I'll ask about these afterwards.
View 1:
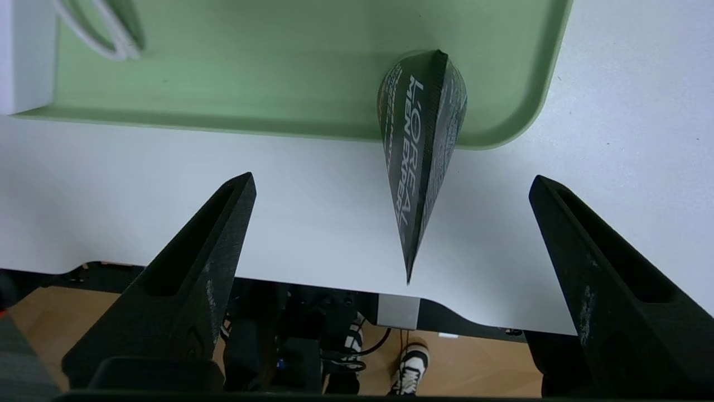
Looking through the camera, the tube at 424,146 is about 12 cm away.
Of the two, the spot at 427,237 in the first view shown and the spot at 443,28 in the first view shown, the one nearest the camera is the spot at 443,28 in the first view shown.
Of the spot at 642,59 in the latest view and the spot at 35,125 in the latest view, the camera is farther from the spot at 35,125 in the latest view.
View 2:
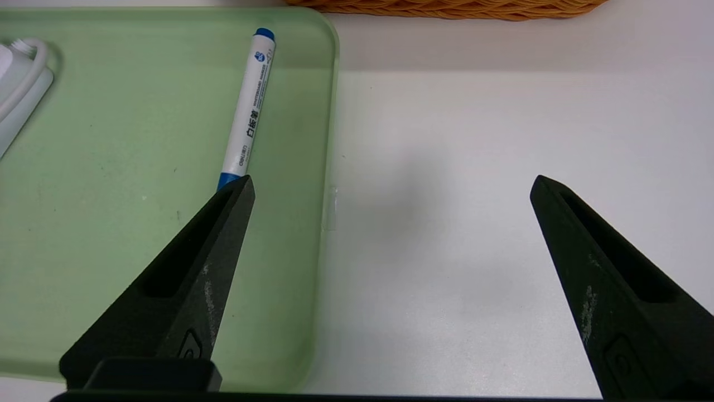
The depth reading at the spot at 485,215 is 24 cm.
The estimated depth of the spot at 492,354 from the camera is 23 cm.
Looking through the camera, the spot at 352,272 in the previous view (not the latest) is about 30 cm away.
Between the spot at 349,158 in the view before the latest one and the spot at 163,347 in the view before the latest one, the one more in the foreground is the spot at 163,347 in the view before the latest one.
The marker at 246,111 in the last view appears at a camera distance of 25 cm.
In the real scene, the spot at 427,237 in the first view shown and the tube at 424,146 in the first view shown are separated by 16 cm, point to point.
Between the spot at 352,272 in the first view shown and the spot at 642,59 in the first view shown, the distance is 23 cm.
